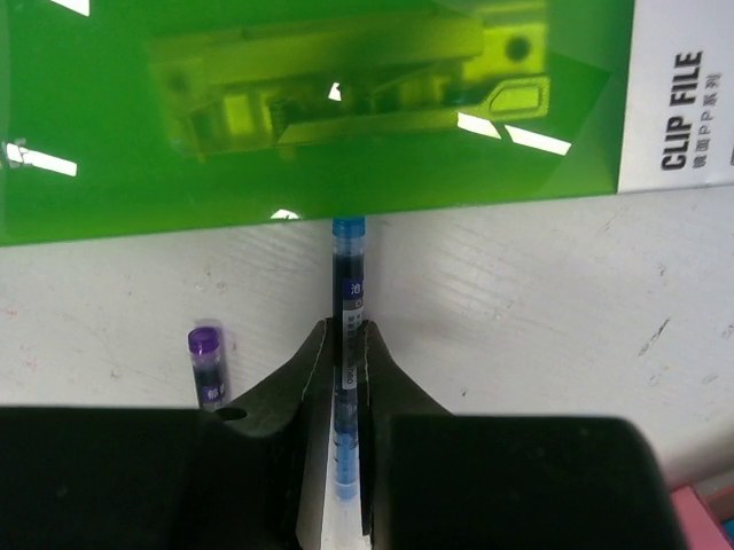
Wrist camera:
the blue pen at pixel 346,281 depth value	13.6 centimeters.
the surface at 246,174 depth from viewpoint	12.1 centimeters.
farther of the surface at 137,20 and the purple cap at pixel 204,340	The purple cap at pixel 204,340.
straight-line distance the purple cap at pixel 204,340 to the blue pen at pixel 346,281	5.4 centimeters.
